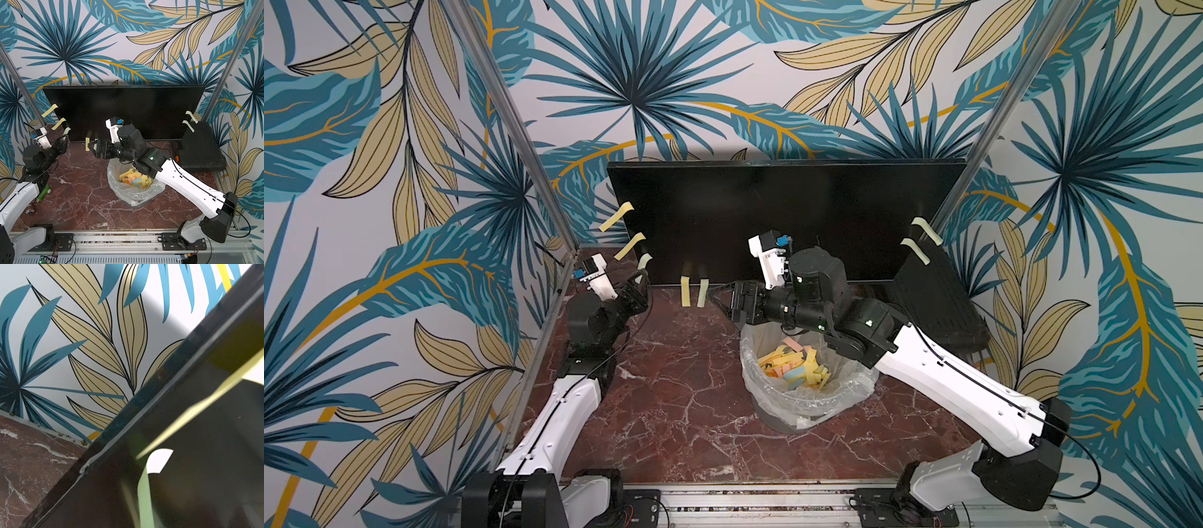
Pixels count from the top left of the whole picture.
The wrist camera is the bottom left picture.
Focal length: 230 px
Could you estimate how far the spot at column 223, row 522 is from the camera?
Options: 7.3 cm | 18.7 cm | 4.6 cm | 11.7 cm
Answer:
18.7 cm
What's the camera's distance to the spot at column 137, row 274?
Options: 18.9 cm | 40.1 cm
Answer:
40.1 cm
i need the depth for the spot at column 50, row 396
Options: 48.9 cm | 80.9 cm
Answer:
48.9 cm
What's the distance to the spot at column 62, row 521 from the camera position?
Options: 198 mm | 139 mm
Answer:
139 mm
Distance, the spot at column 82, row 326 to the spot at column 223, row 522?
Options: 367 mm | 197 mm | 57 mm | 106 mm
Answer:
367 mm
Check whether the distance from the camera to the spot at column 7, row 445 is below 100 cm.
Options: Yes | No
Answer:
Yes
